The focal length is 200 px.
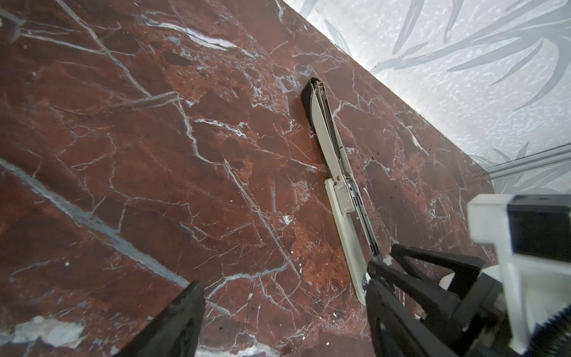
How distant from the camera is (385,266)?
0.673 ft

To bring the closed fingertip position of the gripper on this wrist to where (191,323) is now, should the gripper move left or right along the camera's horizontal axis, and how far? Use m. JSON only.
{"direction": "left", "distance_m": 0.038}

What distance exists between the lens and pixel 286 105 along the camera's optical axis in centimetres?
28.3

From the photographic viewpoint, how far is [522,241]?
12.4 cm

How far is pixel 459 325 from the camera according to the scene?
14.0 cm

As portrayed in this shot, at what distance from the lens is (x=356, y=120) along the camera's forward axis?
0.359 m

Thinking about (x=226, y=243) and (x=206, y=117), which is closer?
(x=226, y=243)

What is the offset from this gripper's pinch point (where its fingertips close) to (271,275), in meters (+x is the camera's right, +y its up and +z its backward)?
(-0.012, -0.040, -0.105)

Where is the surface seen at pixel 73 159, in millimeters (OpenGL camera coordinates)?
(-159, 13, -150)

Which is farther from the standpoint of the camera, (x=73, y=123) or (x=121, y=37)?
(x=121, y=37)

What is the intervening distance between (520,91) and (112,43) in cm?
78.4

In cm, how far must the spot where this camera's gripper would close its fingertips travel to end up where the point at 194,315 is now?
3.9

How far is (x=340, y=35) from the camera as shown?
0.431m

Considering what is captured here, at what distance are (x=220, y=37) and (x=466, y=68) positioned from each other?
53.3 cm

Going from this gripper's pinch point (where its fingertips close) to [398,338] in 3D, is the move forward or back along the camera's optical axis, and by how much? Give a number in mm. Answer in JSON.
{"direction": "back", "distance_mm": 27}

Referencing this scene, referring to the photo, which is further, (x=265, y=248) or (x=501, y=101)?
(x=501, y=101)

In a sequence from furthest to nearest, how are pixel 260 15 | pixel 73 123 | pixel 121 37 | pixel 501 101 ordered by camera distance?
1. pixel 501 101
2. pixel 260 15
3. pixel 121 37
4. pixel 73 123

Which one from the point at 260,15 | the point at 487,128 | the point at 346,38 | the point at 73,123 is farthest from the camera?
the point at 487,128

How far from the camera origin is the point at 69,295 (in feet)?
0.423

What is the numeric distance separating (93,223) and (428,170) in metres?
0.551

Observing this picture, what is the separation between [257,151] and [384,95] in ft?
1.195

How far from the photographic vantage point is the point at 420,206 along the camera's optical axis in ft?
1.257

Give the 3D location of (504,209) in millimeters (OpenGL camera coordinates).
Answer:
(142, -19, -129)

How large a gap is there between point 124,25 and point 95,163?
0.141m

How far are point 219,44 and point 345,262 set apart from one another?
0.993ft

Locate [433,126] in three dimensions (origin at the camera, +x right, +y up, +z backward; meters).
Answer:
(0.401, 0.128, -0.541)

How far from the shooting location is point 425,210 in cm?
38.6
